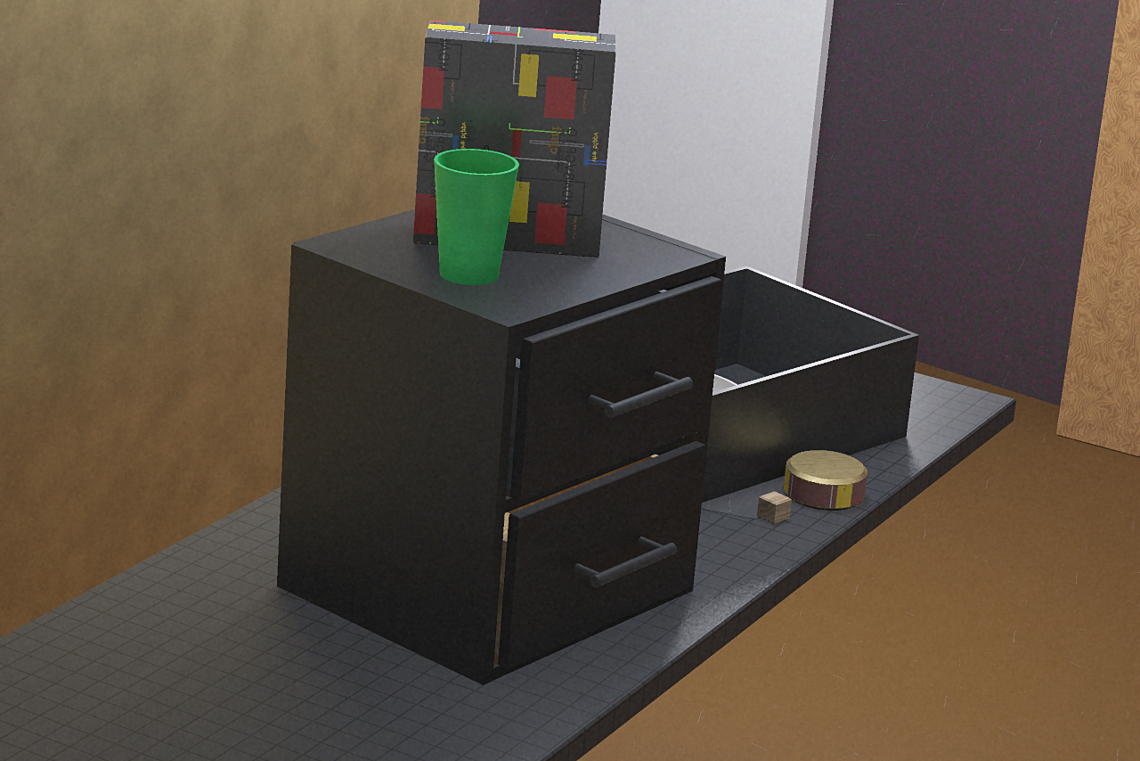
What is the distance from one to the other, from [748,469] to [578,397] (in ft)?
1.726

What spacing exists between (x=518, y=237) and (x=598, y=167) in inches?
3.87

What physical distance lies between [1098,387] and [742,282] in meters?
2.128

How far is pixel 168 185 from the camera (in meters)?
3.185

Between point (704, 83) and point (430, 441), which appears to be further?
point (704, 83)

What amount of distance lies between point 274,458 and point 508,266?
0.881 m

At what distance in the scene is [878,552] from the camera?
16.223ft

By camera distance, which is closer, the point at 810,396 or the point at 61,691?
the point at 61,691

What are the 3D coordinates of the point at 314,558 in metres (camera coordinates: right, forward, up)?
(-0.237, 2.790, -0.165)

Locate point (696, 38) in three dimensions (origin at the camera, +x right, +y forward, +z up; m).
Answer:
(0.233, 5.512, 0.628)

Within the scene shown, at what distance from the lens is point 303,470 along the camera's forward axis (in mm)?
2771

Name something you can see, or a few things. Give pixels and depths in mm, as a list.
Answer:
- cup [473,212]: 2614 mm
- box [525,120]: 2694 mm

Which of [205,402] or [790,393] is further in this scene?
[205,402]

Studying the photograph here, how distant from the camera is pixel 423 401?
8.675ft

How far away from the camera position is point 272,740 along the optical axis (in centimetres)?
255.4

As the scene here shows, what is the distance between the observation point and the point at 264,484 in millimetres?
3501

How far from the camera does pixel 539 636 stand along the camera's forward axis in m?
2.702

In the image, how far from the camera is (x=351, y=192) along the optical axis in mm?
3511
